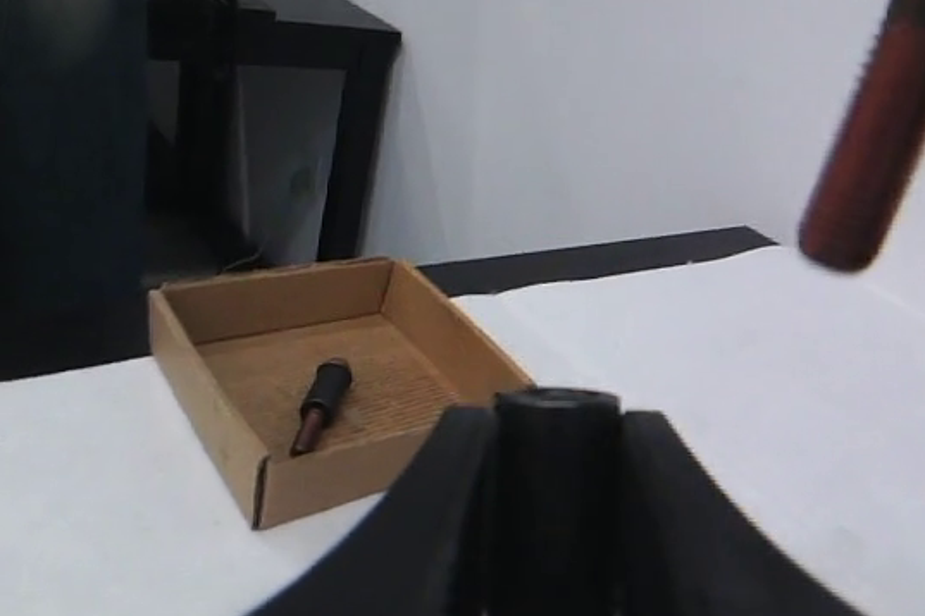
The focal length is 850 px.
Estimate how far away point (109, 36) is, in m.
0.973
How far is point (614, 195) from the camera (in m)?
1.068
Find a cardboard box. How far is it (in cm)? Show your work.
Pixel: (242, 341)
Edges: (197, 430), (442, 294)
Size in the image = √((442 - 197)² + (430 - 294)²) = 280 px
True size ≈ 16.2 cm
Distance = focal length × true size / size in the image = 850 × 16.2 / 280 = 49.2 cm
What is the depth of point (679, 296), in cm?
70.1
